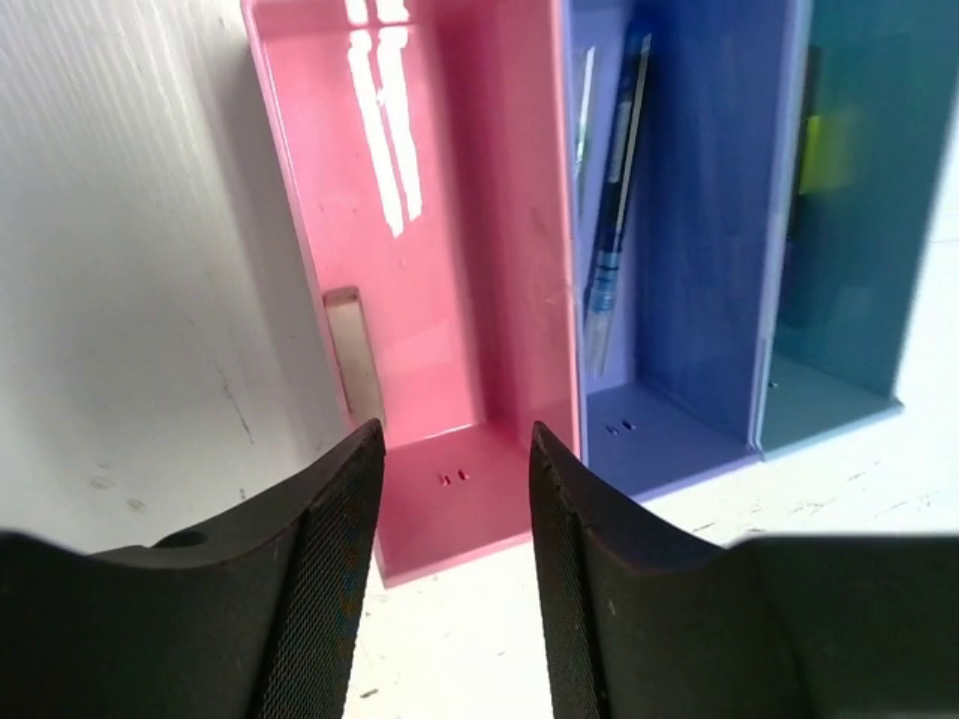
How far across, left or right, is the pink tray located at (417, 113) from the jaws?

Left: 0.017 m

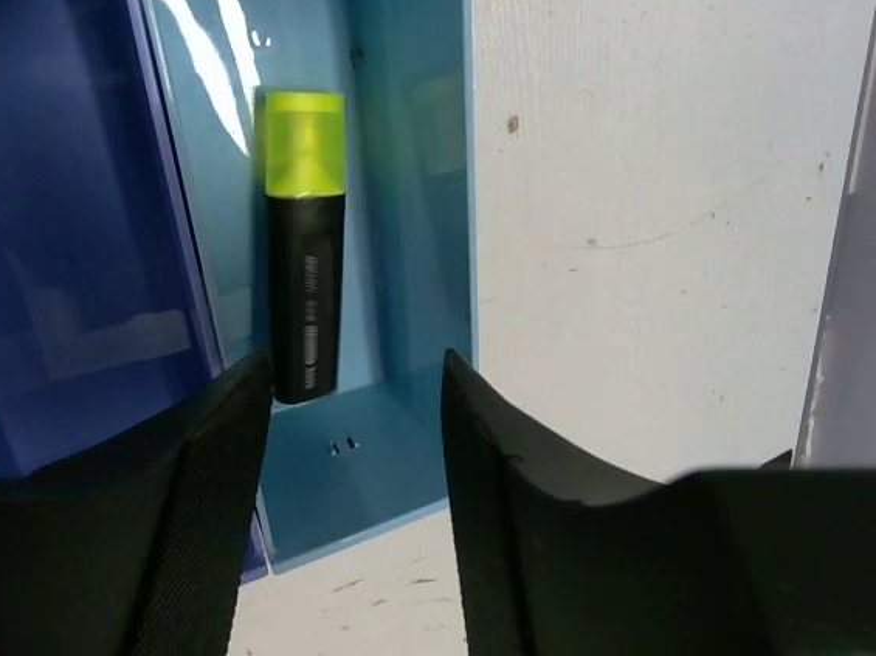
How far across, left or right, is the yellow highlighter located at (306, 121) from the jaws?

Left: 0.018 m

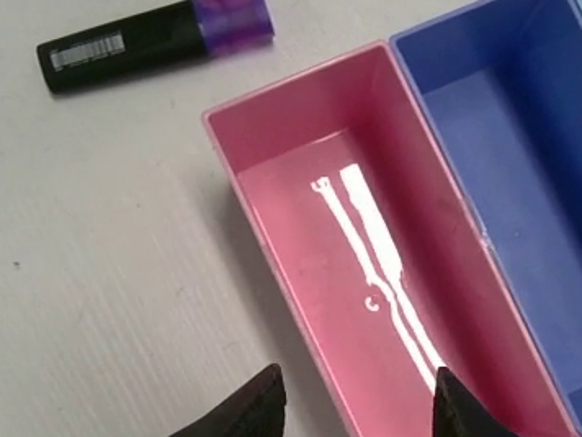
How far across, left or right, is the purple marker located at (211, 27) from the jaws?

Left: 0.074 m

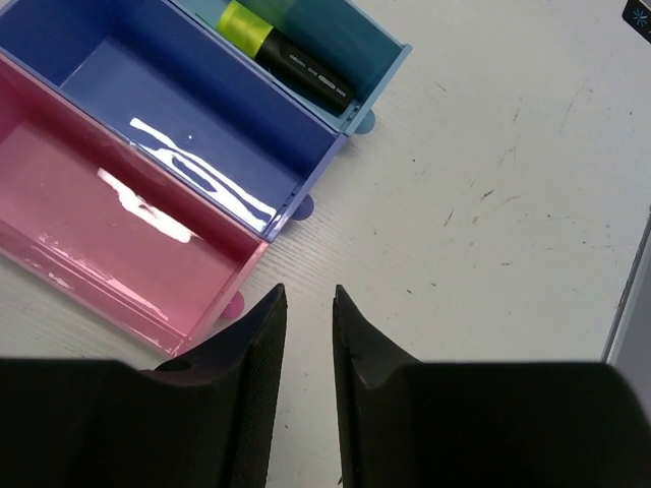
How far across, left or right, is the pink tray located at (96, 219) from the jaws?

Left: 0.139 m

